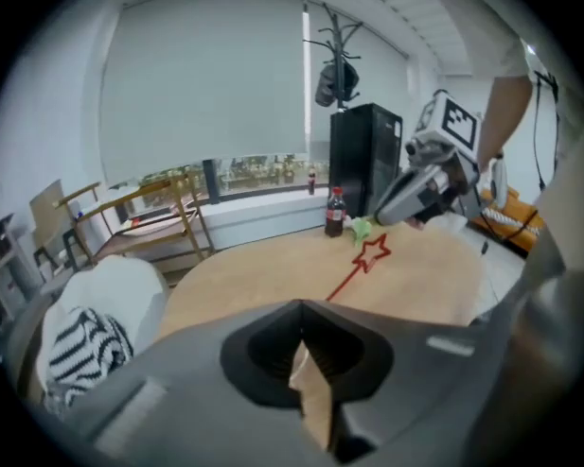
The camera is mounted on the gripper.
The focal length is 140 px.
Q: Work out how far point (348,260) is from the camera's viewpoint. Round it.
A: ~36 centimeters
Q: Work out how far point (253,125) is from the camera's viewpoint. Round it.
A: ~88 centimeters
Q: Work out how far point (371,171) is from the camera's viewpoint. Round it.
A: ~76 centimeters
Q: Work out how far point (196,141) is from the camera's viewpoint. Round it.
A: ~79 centimeters
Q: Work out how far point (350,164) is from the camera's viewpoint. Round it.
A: ~85 centimeters
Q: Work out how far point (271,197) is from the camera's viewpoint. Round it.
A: ~118 centimeters
